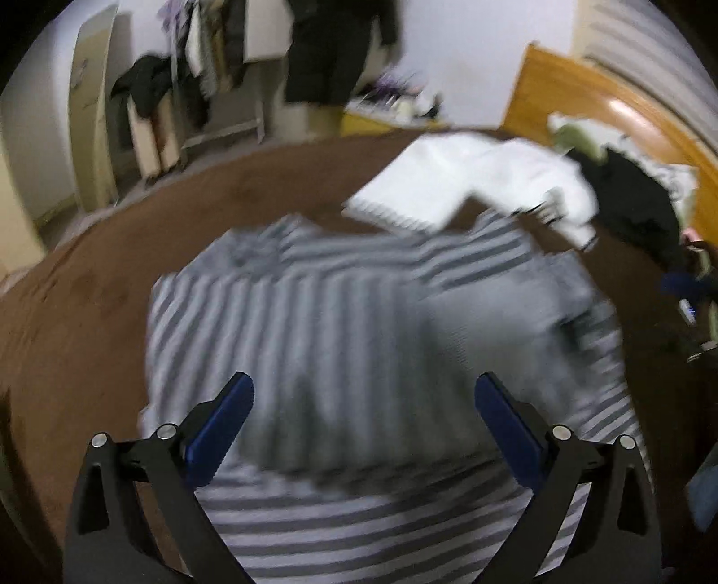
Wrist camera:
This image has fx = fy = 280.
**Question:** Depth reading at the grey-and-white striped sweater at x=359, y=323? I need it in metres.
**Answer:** 0.171m.

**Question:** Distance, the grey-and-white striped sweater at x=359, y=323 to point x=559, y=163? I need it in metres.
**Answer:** 0.620m.

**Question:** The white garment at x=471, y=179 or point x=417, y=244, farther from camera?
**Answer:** The white garment at x=471, y=179.

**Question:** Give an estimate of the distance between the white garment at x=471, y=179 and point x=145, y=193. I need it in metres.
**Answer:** 1.665m.

